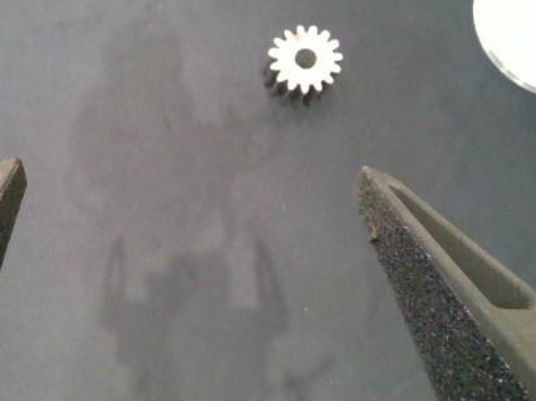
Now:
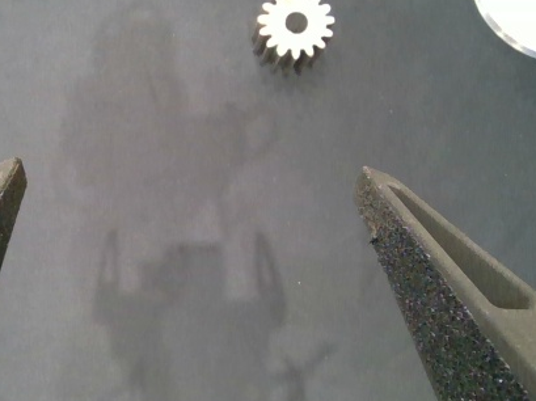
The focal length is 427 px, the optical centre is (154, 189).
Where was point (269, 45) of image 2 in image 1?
[279, 79]
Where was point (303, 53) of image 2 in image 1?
[312, 87]
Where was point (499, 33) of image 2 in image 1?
[502, 69]
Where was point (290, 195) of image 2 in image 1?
[297, 223]
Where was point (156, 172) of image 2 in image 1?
[168, 198]
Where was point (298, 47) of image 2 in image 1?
[307, 82]
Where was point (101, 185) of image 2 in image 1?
[115, 210]
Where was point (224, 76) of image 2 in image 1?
[235, 107]
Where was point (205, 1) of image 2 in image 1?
[217, 35]
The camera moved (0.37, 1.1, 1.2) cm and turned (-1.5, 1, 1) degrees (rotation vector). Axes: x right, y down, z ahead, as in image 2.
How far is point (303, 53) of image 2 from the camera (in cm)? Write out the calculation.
In image 1: (312, 87)
Lens distortion: small
Without the rotation = (312, 87) rotated by (1.5, -1, -1) degrees = (303, 73)
Disparity in y = 73 - 53 = 20 px
Pixels from centre = 73 - 189 = -116 px
Depth = (focal length * move down - pixels from centre * move ahead) / disparity = (427 * 1.1 - (-116) * 1.2) / 20 = (469.7 - (-139.2)) / 20 = 608.9 / 20 = 30.4 cm
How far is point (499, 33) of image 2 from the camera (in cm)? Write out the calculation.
In image 1: (502, 69)
Lens distortion: small
Without the rotation = (502, 69) rotated by (1.5, -1, -1) degrees = (490, 53)
Disparity in y = 53 - 33 = 20 px
Pixels from centre = 53 - 189 = -136 px
Depth = (focal length * move down - pixels from centre * move ahead) / disparity = (427 * 1.1 - (-136) * 1.2) / 20 = (469.7 - (-163.2)) / 20 = 632.9 / 20 = 31.6 cm
